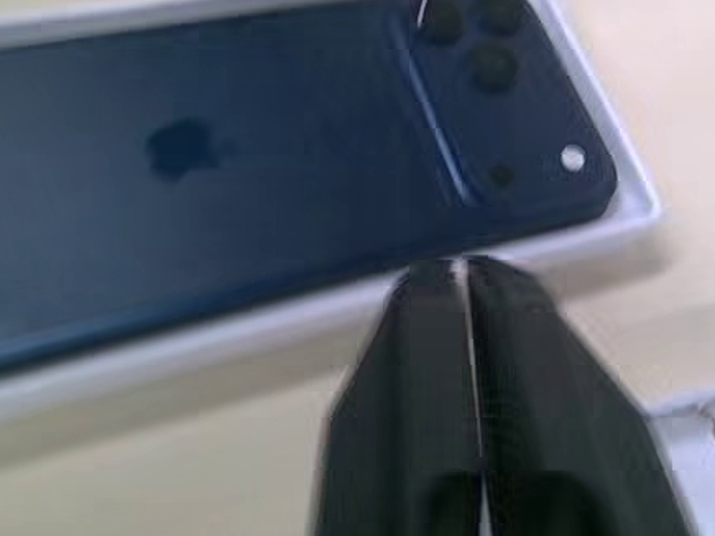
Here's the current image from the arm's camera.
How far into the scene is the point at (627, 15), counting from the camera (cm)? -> 17.6
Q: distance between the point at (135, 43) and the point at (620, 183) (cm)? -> 12.3
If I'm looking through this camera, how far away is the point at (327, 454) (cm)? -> 6.7
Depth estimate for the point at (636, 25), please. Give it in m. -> 0.175
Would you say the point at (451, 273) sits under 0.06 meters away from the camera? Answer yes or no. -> no
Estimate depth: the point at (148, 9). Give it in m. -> 0.163
